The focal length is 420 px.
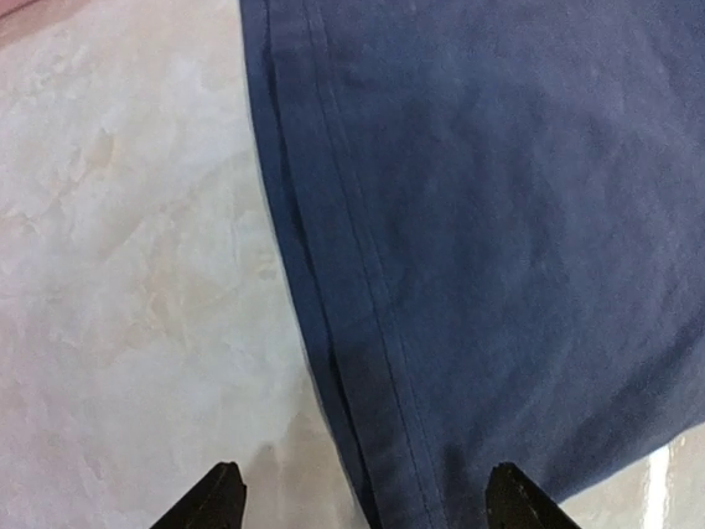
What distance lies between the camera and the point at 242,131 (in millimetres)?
159

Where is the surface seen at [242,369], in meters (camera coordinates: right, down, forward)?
(-0.041, 0.039, 0.151)

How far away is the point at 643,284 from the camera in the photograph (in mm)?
144

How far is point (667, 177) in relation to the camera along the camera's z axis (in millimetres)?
147

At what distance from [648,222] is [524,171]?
6.0cm

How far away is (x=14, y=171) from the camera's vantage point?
0.165 meters

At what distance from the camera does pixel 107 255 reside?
0.158m

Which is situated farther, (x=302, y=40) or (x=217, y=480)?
(x=302, y=40)

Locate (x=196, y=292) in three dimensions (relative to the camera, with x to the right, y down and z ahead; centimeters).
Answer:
(-6.0, 1.1, 15.4)

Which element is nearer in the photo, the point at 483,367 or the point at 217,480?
the point at 217,480

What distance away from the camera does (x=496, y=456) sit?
14.1cm

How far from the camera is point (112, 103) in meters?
0.165

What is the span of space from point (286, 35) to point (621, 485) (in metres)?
0.242

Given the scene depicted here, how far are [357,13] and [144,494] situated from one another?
8.94 inches

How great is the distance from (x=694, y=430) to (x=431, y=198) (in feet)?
0.533

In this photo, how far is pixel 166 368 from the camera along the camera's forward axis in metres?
0.152

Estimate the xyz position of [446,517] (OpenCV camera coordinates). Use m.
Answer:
(0.036, 0.098, 0.140)

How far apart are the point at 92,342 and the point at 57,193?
0.071 metres

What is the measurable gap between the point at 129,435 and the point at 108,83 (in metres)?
0.160

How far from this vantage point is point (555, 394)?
0.142 meters
